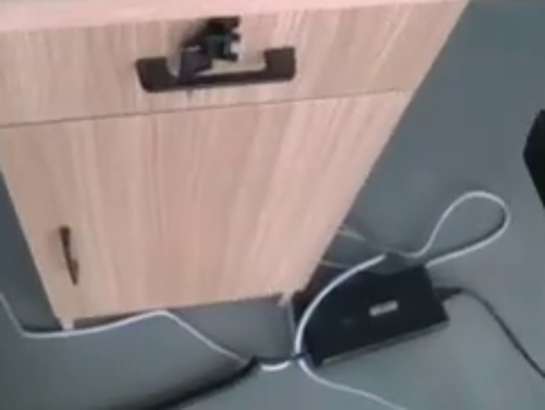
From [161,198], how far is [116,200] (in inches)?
1.69

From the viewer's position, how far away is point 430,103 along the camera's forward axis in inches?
52.15

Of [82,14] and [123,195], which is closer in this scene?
[82,14]

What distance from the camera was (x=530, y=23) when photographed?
144.2 cm

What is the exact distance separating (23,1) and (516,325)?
97.3cm

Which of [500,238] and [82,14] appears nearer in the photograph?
[82,14]

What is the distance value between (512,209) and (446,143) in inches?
5.94

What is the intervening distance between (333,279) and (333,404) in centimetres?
18.0

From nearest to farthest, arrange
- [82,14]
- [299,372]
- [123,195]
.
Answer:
[82,14], [123,195], [299,372]

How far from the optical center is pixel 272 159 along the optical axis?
0.649 meters

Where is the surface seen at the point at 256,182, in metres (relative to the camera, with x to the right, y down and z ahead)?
(-0.016, -0.022, 0.682)

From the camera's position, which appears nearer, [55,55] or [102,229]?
[55,55]

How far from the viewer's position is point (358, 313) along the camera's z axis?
1.107 metres

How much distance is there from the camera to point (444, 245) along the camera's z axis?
1216 mm

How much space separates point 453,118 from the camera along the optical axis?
1317mm

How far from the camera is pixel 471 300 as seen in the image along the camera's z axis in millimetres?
1170

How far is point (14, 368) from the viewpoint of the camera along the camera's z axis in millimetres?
985

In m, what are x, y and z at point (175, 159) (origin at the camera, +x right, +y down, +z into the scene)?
(-0.083, -0.039, 0.612)

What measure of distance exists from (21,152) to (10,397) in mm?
546

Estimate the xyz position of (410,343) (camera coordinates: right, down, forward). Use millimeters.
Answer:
(199, 201, 1121)

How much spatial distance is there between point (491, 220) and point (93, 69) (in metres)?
0.913

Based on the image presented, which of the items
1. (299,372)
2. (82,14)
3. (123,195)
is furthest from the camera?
(299,372)

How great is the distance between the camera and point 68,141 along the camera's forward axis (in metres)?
0.550
